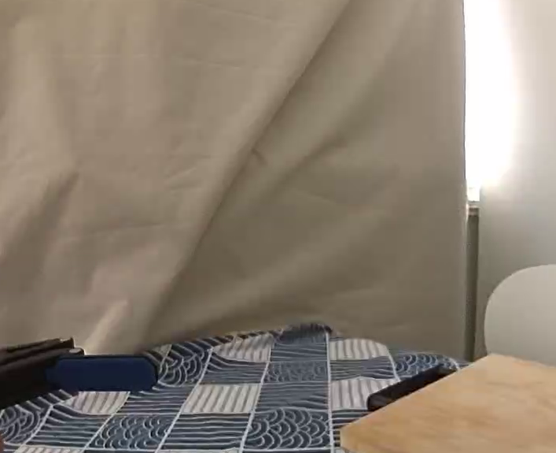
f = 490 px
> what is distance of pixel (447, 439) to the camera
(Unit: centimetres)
I'd say 31.0 centimetres.
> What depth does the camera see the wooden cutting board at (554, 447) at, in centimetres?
Close to 27.4 centimetres.
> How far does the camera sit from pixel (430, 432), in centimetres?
Pixel (430, 432) sits about 32.3 centimetres away.
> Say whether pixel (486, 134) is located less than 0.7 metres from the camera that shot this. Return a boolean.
False
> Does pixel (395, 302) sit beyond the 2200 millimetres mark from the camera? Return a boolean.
False
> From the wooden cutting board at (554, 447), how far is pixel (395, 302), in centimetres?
Best guess: 65.1 centimetres.
